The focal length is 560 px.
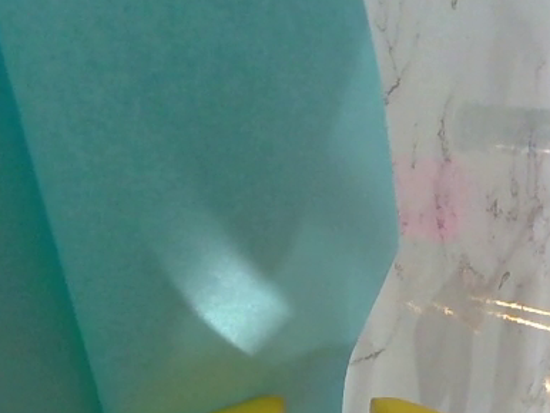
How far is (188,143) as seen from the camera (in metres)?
0.079

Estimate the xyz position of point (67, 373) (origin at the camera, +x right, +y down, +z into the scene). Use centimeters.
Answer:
(-2.5, 2.1, 6.9)

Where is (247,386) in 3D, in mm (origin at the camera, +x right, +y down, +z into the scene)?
(-5, 31, 96)

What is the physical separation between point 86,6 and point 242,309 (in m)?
0.050

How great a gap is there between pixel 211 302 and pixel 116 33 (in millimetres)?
40

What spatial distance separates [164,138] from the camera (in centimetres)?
7.6

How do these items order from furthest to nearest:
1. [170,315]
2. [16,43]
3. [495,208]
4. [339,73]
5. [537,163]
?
[537,163]
[495,208]
[339,73]
[170,315]
[16,43]

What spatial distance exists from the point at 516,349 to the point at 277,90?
236mm

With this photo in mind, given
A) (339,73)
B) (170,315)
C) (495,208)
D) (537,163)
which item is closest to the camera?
(170,315)

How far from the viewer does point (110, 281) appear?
72 millimetres

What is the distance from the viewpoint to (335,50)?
0.335 feet

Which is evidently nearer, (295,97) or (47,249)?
(47,249)

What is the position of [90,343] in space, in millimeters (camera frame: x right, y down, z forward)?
(-23, 17, 71)

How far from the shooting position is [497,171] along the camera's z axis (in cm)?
19.9

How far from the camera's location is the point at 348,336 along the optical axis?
0.123 meters

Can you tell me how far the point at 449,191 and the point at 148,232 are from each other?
0.112m

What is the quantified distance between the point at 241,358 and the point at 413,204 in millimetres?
70

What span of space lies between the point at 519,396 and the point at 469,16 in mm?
229

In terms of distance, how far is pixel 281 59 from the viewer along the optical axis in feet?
0.300

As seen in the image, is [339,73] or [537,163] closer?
[339,73]

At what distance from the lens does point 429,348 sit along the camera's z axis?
0.552 ft

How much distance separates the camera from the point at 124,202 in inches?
2.84

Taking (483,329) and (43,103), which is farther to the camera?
(483,329)
